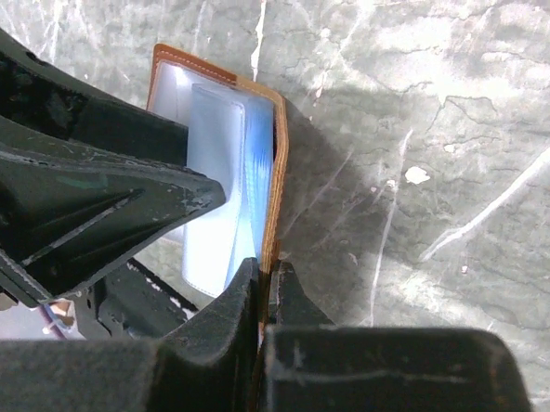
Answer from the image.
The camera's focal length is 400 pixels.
* **viewer distance to the wallet:** 17.7 cm.
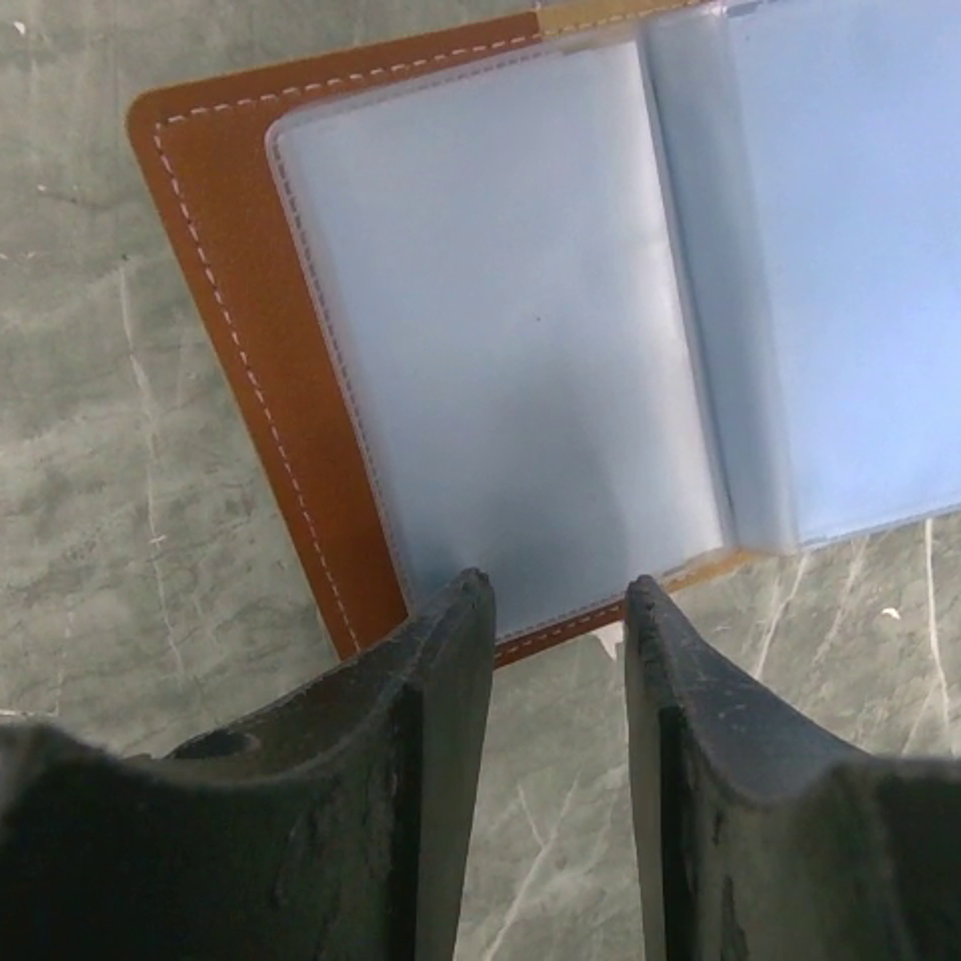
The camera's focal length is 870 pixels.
* **viewer distance to the card holder at (533, 235):** 13.2 cm.
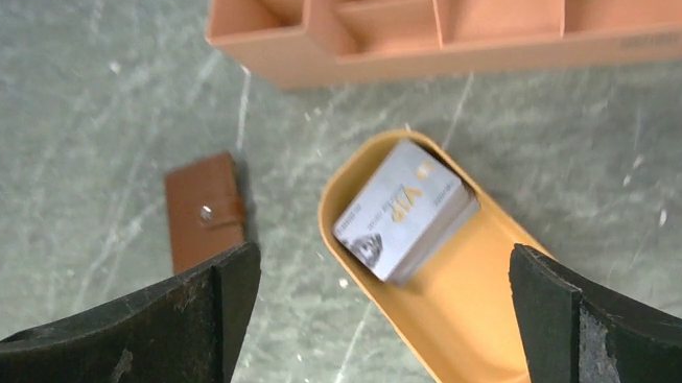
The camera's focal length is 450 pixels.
* **viewer distance to the orange tray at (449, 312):** 31.8 cm.
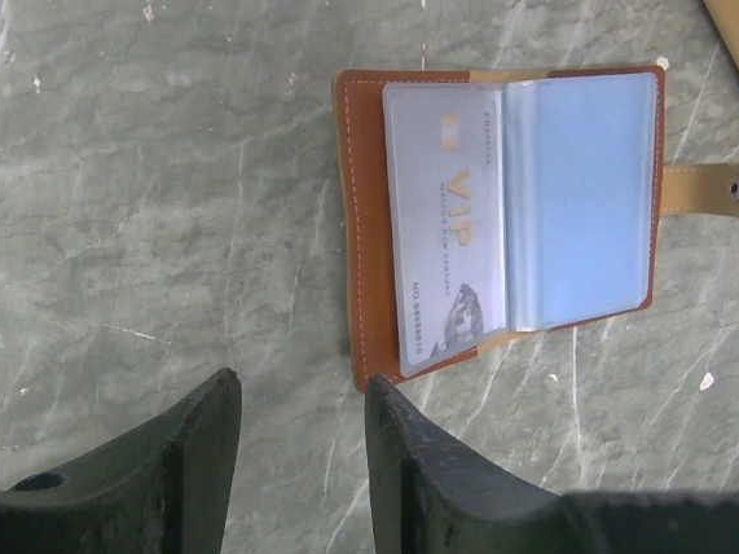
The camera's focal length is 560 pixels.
* **viewer distance to the silvery-white credit card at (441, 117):** 18.1 cm.
